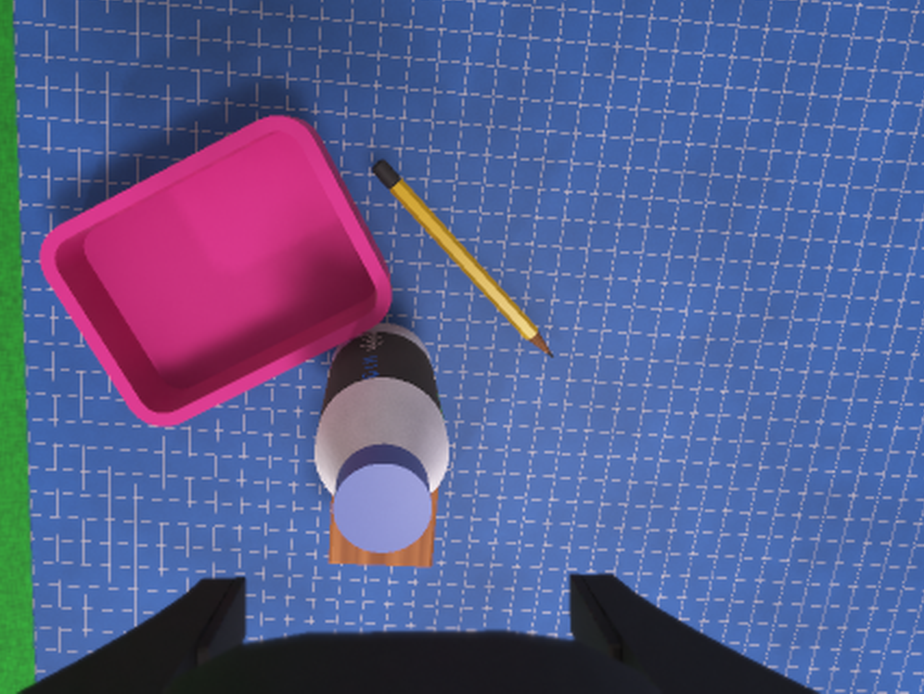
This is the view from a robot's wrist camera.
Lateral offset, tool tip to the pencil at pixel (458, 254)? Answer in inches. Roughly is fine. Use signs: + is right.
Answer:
1
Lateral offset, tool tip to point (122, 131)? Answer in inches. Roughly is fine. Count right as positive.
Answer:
-5
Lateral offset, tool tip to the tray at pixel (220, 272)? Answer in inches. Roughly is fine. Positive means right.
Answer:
-3
